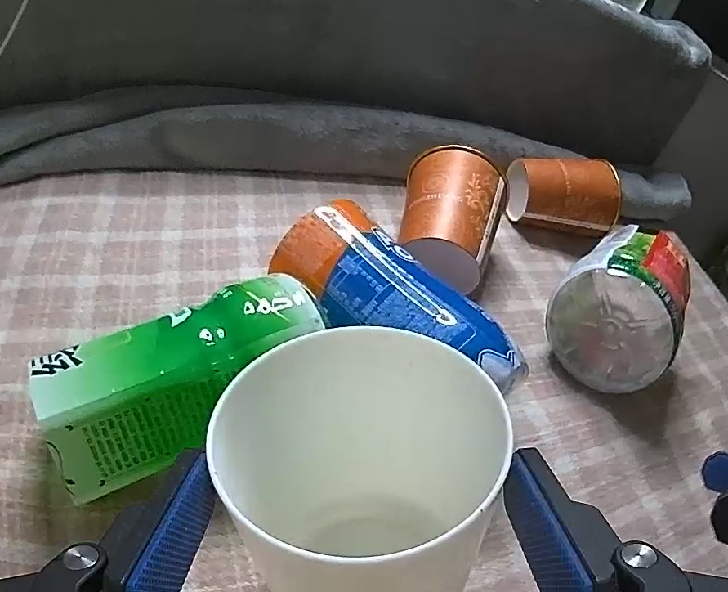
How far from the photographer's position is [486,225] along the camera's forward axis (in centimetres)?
29.5

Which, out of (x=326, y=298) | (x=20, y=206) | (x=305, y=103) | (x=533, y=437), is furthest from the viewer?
(x=305, y=103)

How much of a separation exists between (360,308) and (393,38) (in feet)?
0.80

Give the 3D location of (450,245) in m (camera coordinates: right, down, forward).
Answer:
(0.048, -0.028, 0.276)

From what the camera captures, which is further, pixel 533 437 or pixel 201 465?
pixel 533 437

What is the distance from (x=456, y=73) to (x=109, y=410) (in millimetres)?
364

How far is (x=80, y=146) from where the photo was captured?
0.30m

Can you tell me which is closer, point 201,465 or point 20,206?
point 201,465

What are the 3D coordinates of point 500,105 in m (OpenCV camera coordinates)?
(0.122, -0.172, 0.418)

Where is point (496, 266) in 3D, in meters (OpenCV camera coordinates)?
(0.096, -0.022, 0.356)

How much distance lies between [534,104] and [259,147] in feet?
0.83

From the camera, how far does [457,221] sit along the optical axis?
28.4cm

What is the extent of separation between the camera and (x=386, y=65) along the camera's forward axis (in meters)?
0.37

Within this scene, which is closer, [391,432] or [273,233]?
[391,432]

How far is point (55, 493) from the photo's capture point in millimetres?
169

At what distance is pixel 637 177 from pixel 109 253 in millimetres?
491

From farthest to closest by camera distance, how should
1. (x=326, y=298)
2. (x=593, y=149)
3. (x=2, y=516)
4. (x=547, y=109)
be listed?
(x=593, y=149)
(x=547, y=109)
(x=326, y=298)
(x=2, y=516)

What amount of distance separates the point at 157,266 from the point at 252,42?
180 millimetres

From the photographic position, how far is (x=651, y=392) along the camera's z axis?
300mm

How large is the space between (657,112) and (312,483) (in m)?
0.52

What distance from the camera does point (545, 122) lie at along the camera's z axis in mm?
440

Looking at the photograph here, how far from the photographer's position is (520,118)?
0.43 m

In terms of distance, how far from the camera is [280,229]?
0.33 meters
